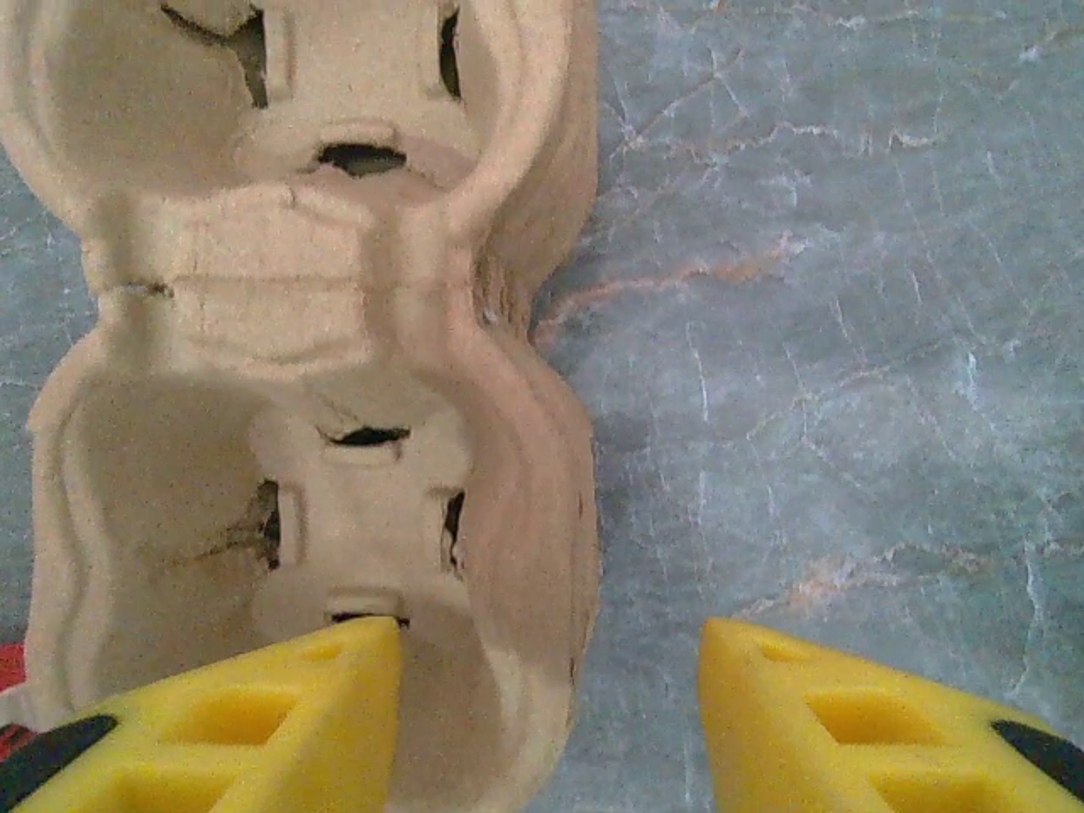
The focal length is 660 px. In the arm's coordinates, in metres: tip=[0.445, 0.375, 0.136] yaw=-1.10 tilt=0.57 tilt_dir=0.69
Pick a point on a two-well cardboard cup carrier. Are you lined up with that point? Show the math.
Two-well cardboard cup carrier: at (337, 337)
Spot straight below the gripper: (568, 617)
Gap right in the image ≈ -0.039 m
Gap up in the image ≈ 0.048 m
Image right, in the arm's axes = (cos(yaw), sin(yaw)) = (cos(-1.10), sin(-1.10)) = (0.454, -0.891)
Image up, in the arm's axes = (-sin(yaw), cos(yaw)) = (0.891, 0.454)
Move = gap right × image right + gap up × image up = -0.039 × (0.454, -0.891) + 0.048 × (0.891, 0.454) = (0.025, 0.057) m
Target = tip + move = (0.445, 0.375) + (0.025, 0.057) = (0.470, 0.432) m
Distance to move = √(0.025² + 0.057²) = 0.062 m
Lined up (within 0.02 m)? 0.062 ≥ 0.02, so no
